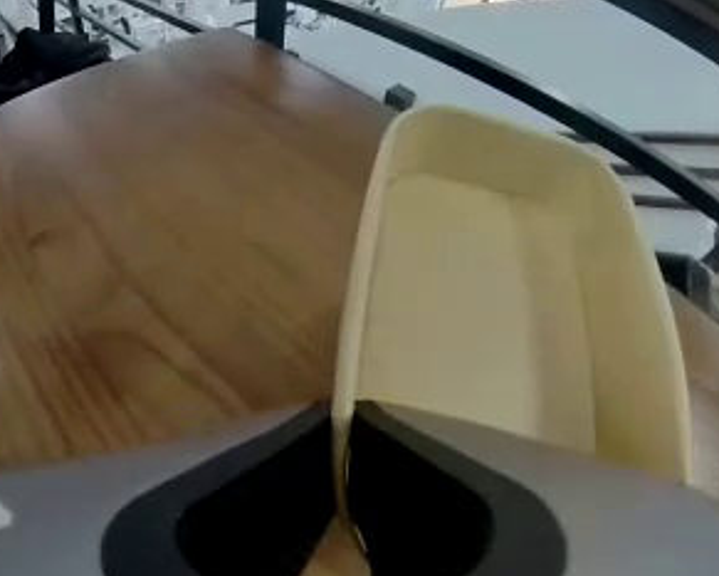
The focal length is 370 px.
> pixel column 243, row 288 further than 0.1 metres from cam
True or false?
True.
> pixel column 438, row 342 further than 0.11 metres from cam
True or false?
True.
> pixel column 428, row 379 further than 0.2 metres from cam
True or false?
False.
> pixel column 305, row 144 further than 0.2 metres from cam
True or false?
True.
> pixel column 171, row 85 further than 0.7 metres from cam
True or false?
False.
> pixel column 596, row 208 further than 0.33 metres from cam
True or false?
False.
